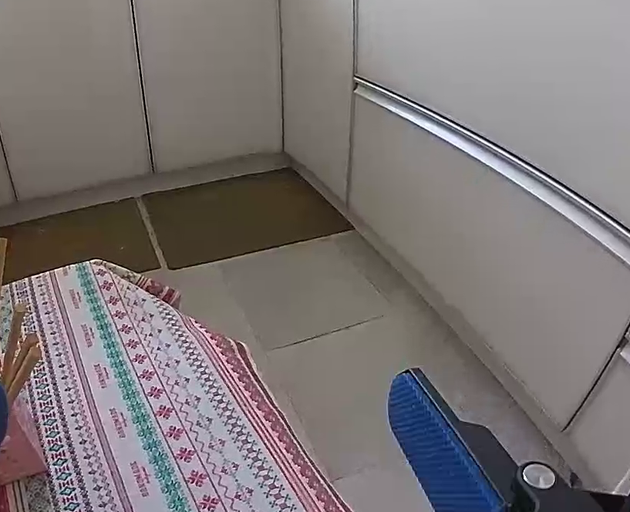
camera-to-point at [422, 220] distance: 0.906 meters
the point at [435, 79] depth value: 0.759 meters
the point at [255, 184] distance from lens: 1.408 meters
camera depth of the point at [143, 179]: 1.287 meters
nearer to lens (the point at [533, 126] / the point at [228, 13]): the point at [533, 126]
the point at [301, 344] camera distance: 0.900 meters
